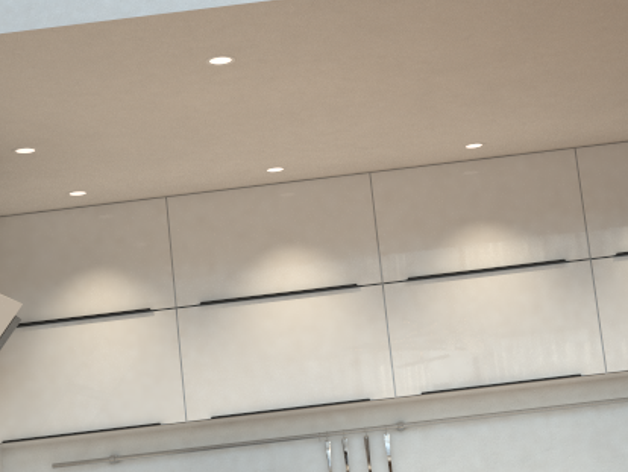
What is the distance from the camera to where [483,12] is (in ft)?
12.6

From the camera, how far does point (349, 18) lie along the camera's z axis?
3.79 m

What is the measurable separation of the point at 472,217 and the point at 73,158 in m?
1.66

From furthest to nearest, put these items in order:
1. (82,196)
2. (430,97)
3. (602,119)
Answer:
(82,196) > (602,119) > (430,97)

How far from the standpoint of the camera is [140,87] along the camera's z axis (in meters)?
4.21

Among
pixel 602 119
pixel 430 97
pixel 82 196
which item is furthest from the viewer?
pixel 82 196

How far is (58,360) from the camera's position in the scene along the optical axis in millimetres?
5590

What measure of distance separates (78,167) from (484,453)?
208cm

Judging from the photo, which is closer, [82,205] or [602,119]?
[602,119]

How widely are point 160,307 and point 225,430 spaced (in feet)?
2.07

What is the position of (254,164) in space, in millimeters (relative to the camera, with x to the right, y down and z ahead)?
(-233, -279, 5304)

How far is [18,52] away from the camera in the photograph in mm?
3798

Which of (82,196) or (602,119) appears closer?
(602,119)

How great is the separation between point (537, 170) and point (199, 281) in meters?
1.48

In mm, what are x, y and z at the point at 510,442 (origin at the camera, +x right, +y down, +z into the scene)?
(838, 880, 5684)

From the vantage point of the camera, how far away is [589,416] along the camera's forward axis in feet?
18.6

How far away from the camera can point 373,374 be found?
5.47 meters

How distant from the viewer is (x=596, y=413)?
5.67m

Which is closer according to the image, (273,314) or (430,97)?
(430,97)

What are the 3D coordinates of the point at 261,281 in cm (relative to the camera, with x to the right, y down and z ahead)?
(-21, 19, 558)

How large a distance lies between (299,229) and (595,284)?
1240 mm

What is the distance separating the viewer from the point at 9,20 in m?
3.65

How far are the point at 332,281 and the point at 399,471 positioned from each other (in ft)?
2.88
